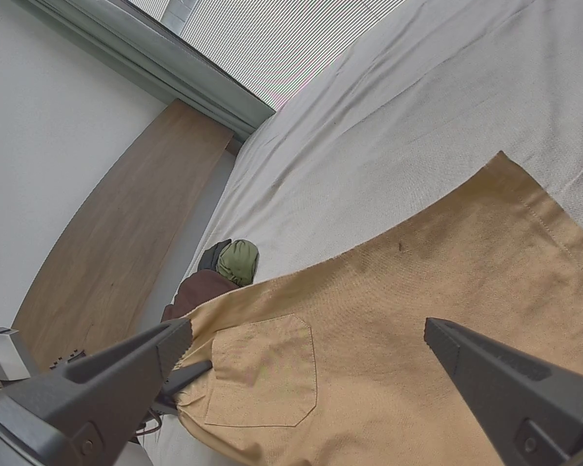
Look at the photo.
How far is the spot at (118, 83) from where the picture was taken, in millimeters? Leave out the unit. 1084
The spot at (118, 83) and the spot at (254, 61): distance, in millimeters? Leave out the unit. 778
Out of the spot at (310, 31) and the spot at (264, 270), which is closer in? spot at (264, 270)
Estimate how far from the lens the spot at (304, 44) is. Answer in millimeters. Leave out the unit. 984
